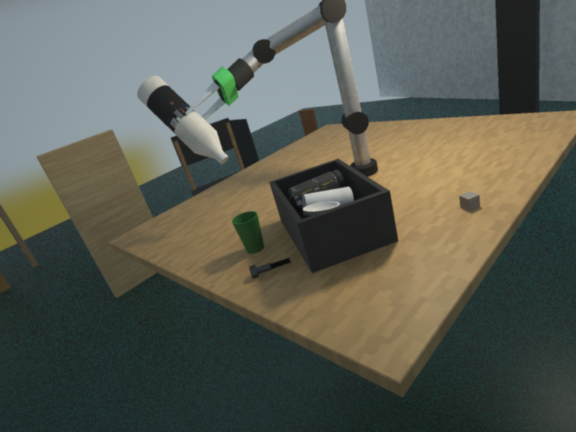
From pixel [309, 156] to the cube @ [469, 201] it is 79.6 cm.
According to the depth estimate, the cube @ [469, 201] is 85.0 cm from the camera.
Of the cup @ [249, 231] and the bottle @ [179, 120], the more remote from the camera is the bottle.
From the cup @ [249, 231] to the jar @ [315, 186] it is 19.5 cm.
